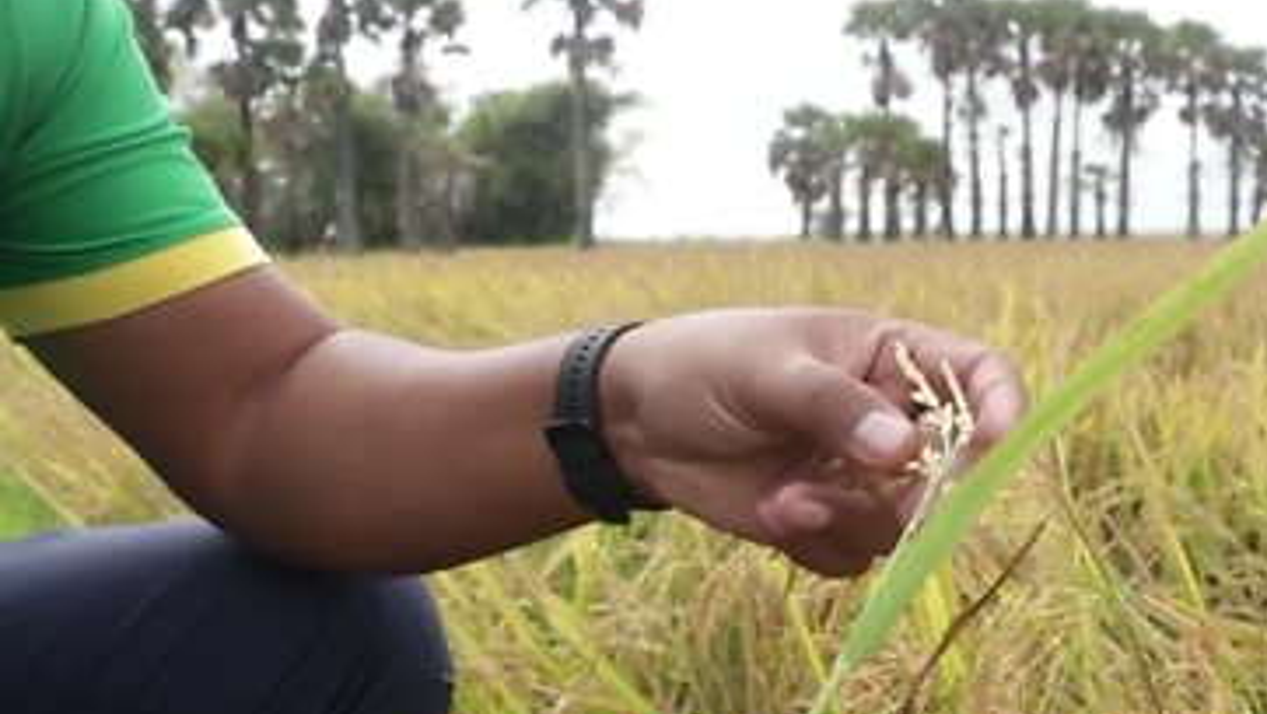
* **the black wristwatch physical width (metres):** 0.02
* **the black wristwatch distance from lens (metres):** 1.21
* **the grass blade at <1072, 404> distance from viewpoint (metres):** 0.81
